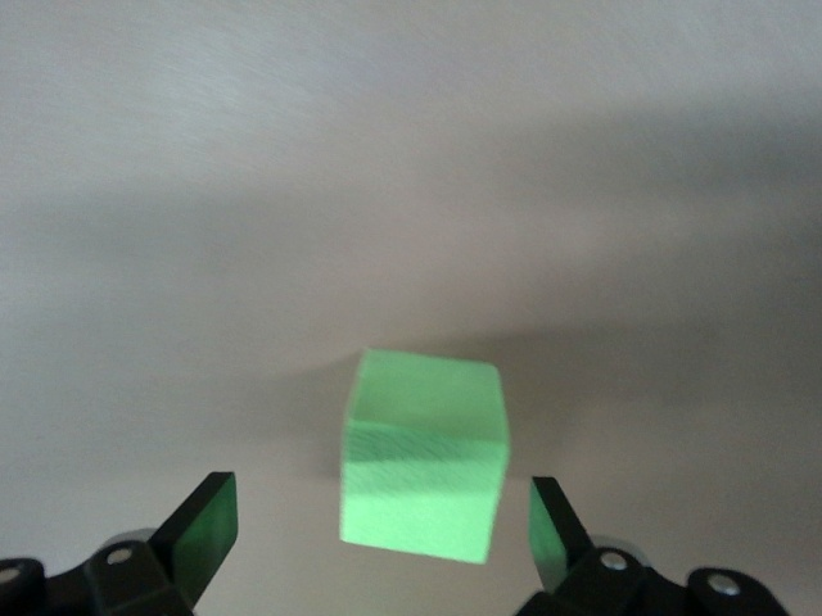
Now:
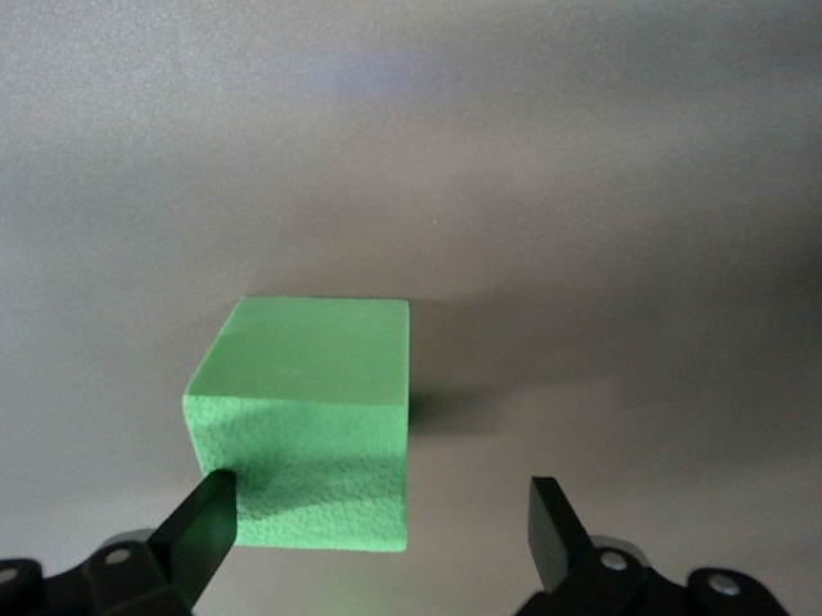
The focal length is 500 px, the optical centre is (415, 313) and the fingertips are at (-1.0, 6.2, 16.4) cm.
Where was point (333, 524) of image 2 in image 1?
[432, 533]
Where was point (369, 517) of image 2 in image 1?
[460, 530]
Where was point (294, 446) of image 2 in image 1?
[419, 467]
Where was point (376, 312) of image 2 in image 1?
[474, 370]
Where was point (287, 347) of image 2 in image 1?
[412, 391]
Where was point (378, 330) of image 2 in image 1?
[477, 384]
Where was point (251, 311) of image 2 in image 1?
[378, 360]
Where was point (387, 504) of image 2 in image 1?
[478, 521]
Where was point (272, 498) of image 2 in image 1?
[391, 507]
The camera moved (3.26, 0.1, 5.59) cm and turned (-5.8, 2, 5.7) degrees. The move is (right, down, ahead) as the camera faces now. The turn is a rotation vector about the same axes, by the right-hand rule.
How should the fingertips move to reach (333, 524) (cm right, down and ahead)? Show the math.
In image 1: (432, 533)
Lens distortion: small
Without the rotation = (432, 533) rotated by (5.8, -2, -5.7) degrees = (433, 473)
Disparity in x = 433 − 333 = 100 px
Pixels from centre = 433 − 415 = 18 px
Depth = (focal length × move right − pixels from centre × move ahead) ÷ disparity = (500 × 3.26 − 18 × 5.59) ÷ 100 = (1630 − 100.62) ÷ 100 = 1529.38 ÷ 100 = 15.3 cm
Right of the camera = (x − centre x) × depth ÷ focal length = (333 − 415) × 15.3 ÷ 500 = -2.5 cm
Down from the camera = (y − centre y) × depth ÷ focal length = (524 − 313) × 15.3 ÷ 500 = 6.5 cm
From the fingertips = (right, down, depth) − fingertips = (-2.5, 6.5, 15.3) − (-1.0, 6.2, 16.4) = (-1.5, 0.3, -1.1) cm
Between the fingers? yes
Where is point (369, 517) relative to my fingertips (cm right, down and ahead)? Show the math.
In image 1: (460, 530)
Lens distortion: small
Without the rotation = (460, 530) rotated by (5.8, -2, -5.7) degrees = (459, 467)
Disparity in x = 459 − 369 = 90 px
Pixels from centre = 459 − 415 = 44 px
Depth = (focal length × move right − pixels from centre × move ahead) ÷ disparity = (500 × 3.26 − 44 × 5.59) ÷ 90 = (1630 − 245.96) ÷ 90 = 1384.04 ÷ 90 = 15.4 cm
Right of the camera = (x − centre x) × depth ÷ focal length = (369 − 415) × 15.4 ÷ 500 = -1.4 cm
Down from the camera = (y − centre y) × depth ÷ focal length = (517 − 313) × 15.4 ÷ 500 = 6.3 cm
From the fingertips = (right, down, depth) − fingertips = (-1.4, 6.3, 15.4) − (-1.0, 6.2, 16.4) = (-0.4, 0.1, -1.0) cm
Between the fingers? yes
